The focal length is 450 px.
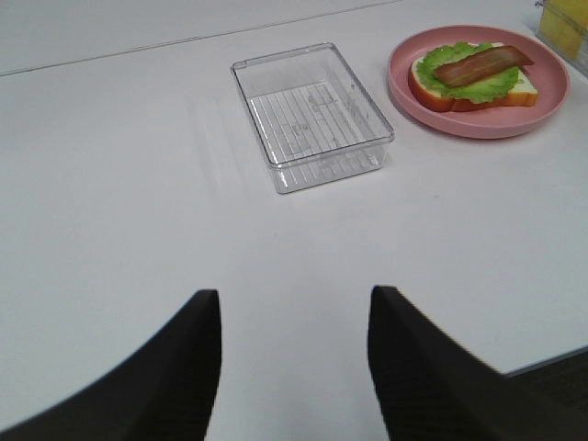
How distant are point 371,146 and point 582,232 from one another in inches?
8.31

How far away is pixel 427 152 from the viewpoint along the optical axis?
50.8cm

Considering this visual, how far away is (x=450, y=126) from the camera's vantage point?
508 millimetres

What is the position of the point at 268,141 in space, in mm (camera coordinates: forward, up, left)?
(532, 69, 28)

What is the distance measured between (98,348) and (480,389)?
36.9 cm

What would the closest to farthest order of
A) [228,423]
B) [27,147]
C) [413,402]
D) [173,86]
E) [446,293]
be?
1. [413,402]
2. [228,423]
3. [446,293]
4. [27,147]
5. [173,86]

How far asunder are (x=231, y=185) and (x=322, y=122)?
0.142m

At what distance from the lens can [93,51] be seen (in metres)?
0.676

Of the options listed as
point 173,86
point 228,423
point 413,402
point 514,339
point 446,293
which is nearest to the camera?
point 413,402

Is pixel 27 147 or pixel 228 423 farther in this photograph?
pixel 27 147

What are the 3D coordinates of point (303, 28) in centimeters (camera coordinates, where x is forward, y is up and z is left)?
(69.3, 26.1, -1.7)

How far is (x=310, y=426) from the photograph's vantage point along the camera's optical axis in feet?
1.078

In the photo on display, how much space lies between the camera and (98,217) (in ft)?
1.532

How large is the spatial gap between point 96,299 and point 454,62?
47.7cm

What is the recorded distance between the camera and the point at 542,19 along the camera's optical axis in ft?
2.062

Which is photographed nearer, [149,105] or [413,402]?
[413,402]

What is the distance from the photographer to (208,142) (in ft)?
1.755

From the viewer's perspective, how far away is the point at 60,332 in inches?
15.22

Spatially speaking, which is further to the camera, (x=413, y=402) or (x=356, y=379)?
(x=356, y=379)

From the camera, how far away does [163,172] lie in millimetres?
505

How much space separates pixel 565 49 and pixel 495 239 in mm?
341

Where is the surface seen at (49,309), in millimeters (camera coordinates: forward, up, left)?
(401, -95, 213)

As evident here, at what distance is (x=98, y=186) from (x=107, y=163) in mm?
34
